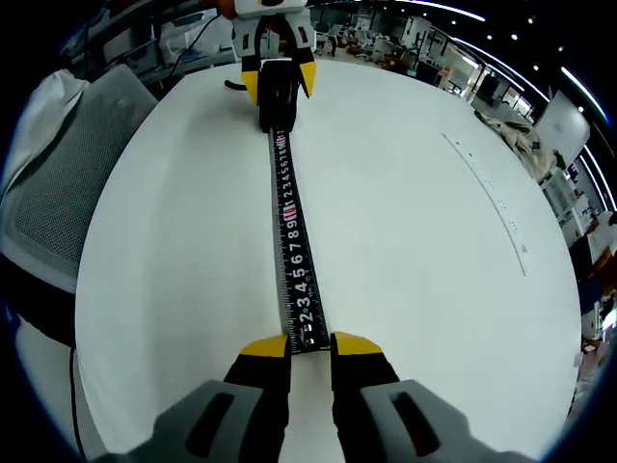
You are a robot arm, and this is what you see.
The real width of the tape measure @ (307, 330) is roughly 0.9 inches.
